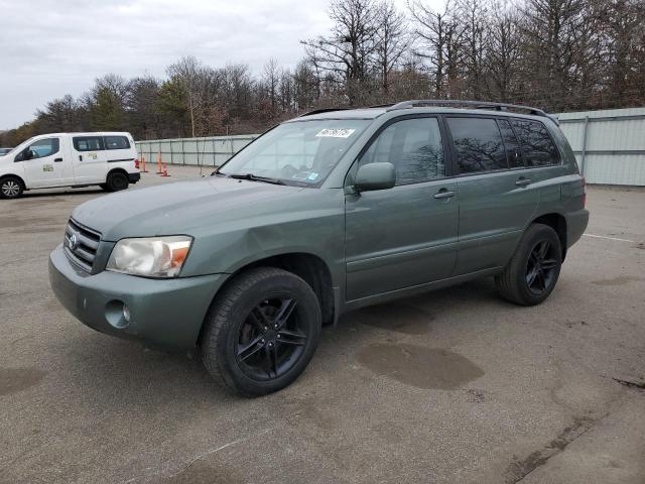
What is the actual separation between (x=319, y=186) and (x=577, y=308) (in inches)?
116

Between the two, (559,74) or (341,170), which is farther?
(559,74)

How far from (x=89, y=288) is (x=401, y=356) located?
7.03 feet

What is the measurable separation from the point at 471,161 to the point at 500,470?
2491 mm

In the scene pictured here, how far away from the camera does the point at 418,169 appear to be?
3.88 m

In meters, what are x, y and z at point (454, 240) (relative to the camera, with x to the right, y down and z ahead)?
(1.02, -0.01, 4.04)

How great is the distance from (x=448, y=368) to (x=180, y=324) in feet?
6.10

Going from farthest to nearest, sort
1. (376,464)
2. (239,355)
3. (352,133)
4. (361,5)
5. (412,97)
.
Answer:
(361,5) → (412,97) → (352,133) → (239,355) → (376,464)

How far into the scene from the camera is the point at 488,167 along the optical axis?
14.2 ft

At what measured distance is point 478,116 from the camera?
4.39 m

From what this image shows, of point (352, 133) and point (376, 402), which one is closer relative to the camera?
point (376, 402)

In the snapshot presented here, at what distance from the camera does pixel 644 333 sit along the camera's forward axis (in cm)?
420

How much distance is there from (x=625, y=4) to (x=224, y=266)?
2290 centimetres

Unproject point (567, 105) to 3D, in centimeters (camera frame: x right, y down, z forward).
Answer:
(984, -548, 2077)

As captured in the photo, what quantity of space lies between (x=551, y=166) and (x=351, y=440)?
342cm

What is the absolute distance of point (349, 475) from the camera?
2.45m

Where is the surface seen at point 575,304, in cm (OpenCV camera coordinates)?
(242, 59, 495)

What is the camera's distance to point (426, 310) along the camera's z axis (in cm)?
474

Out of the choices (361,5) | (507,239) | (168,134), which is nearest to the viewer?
(507,239)

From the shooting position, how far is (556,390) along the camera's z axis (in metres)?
3.26

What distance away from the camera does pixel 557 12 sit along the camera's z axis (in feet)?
76.0

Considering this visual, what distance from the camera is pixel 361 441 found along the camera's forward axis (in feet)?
8.91

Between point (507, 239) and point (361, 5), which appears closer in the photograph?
point (507, 239)
